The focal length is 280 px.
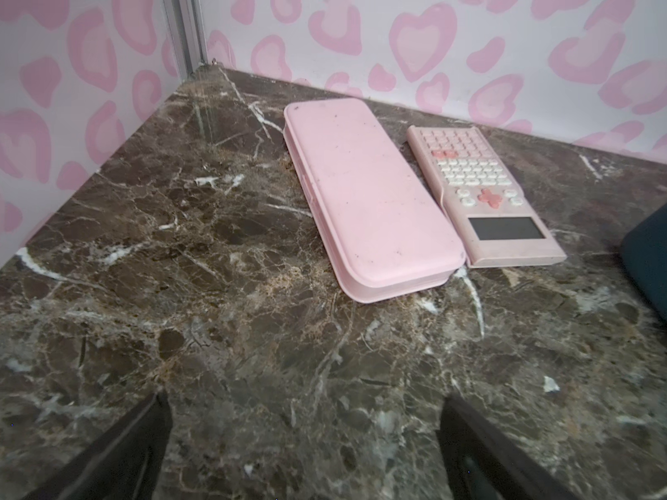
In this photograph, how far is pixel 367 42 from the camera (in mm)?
352

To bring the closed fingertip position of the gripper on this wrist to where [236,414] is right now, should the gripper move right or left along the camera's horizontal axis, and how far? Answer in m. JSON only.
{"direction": "left", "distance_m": 0.044}

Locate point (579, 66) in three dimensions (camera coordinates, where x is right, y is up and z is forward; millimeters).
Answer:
(268, 190, 341)

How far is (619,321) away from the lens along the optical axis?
233 mm

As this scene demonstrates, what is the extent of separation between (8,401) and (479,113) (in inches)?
20.03

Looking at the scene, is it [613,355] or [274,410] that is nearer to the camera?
[274,410]

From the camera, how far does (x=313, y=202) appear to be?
0.752 ft

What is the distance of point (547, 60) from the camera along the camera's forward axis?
1.127 ft

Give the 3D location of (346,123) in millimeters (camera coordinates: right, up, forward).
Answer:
(10, 114, 271)

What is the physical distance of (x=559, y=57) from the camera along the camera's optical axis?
340mm

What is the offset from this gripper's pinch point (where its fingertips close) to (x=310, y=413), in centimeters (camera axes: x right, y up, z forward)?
(-0.3, -3.7, 6.3)

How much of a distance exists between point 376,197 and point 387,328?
9.1cm

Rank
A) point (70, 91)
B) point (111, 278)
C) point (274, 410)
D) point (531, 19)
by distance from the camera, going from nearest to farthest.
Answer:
point (274, 410) → point (111, 278) → point (70, 91) → point (531, 19)

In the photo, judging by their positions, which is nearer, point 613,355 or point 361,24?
point 613,355

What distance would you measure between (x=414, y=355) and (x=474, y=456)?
0.106 m

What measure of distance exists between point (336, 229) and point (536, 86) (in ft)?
1.094

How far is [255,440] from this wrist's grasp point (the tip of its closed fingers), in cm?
7.5

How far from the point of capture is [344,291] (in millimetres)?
205

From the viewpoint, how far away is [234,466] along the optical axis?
0.452 feet

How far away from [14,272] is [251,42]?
349 mm

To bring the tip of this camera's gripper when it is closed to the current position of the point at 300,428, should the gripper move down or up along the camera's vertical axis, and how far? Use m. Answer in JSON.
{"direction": "down", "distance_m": 0.042}

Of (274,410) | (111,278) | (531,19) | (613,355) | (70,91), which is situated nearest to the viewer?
(274,410)

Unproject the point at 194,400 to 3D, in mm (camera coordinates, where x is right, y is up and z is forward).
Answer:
(-78, -79, 150)

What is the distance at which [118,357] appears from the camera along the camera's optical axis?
15.3cm

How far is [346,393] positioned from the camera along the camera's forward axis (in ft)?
0.550

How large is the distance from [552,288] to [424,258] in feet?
0.397
